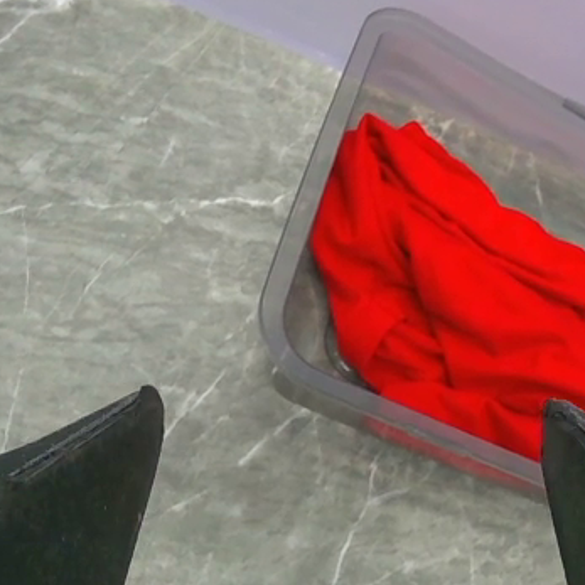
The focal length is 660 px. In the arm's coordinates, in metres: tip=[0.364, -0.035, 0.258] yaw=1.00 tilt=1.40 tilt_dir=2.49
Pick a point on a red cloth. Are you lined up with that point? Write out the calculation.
Red cloth: at (472, 316)
Spot straight below the gripper: (160, 567)
Error right in the picture ≈ 0.162 m
Error up in the picture ≈ 0.161 m
Picture right, in the arm's axes = (cos(yaw), sin(yaw)) = (cos(1.00), sin(1.00)) = (0.540, 0.841)
Picture up, in the arm's axes = (-sin(yaw), cos(yaw)) = (-0.841, 0.540)
Move = error right · picture right + error up · picture up = 0.162 · (0.540, 0.841) + 0.161 · (-0.841, 0.540) = (-0.048, 0.223) m
Goal = tip + move = (0.364, -0.035) + (-0.048, 0.223) = (0.316, 0.188) m
Distance to move = √((-0.048)² + 0.223²) = 0.228 m
Lined up (within 0.02 m)? 0.228 ≥ 0.02, so no
